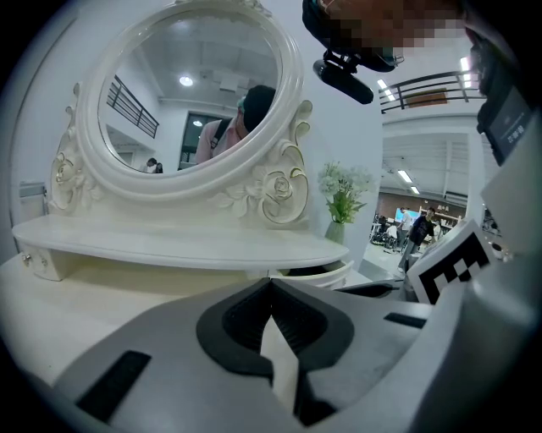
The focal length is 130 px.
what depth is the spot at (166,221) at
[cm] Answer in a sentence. From the lens, the spot at (166,221) is about 20 cm away.
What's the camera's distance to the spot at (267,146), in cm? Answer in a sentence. The camera is separated from the spot at (267,146) by 23 cm.
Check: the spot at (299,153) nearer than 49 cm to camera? Yes
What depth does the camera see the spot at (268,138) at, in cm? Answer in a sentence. The estimated depth of the spot at (268,138) from the camera is 22 cm.
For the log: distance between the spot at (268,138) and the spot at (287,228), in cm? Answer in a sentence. In the real scene, the spot at (268,138) and the spot at (287,228) are separated by 20 cm, point to point.
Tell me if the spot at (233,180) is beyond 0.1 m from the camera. Yes
